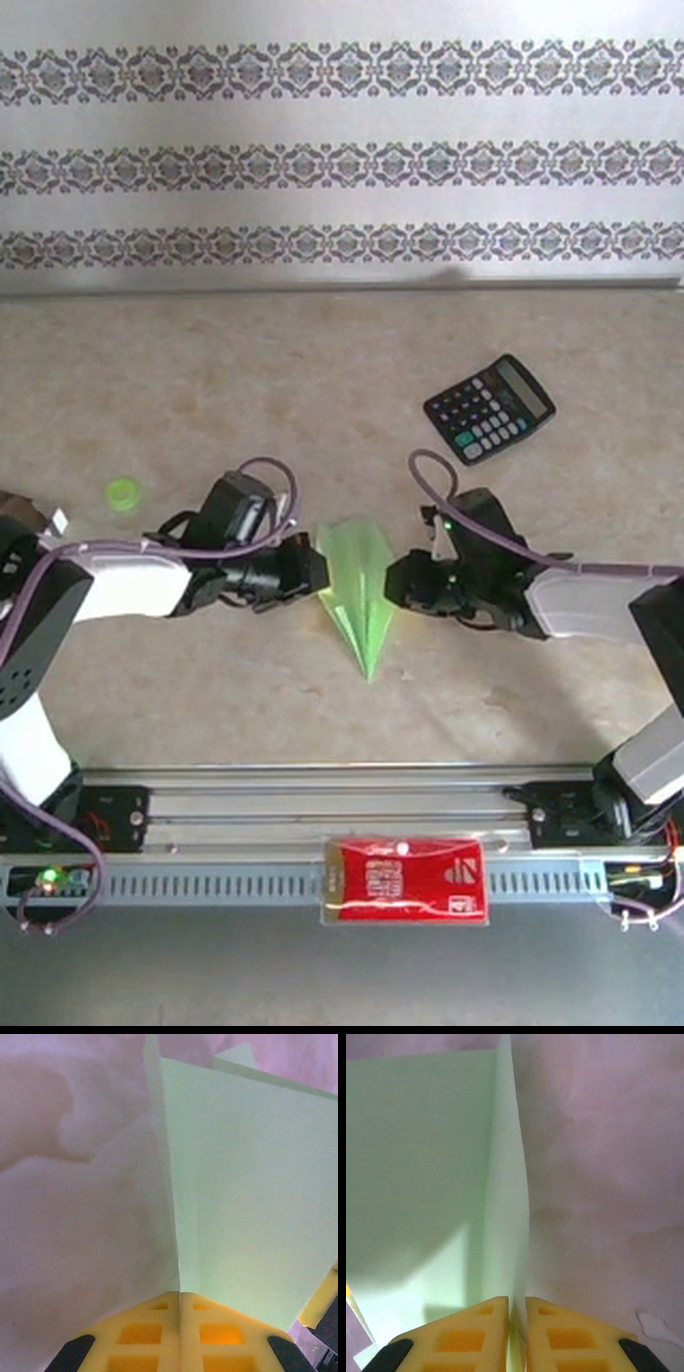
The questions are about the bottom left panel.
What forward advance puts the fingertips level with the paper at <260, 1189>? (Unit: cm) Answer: 1.2
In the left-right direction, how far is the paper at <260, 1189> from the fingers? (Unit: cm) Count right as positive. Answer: 2.5
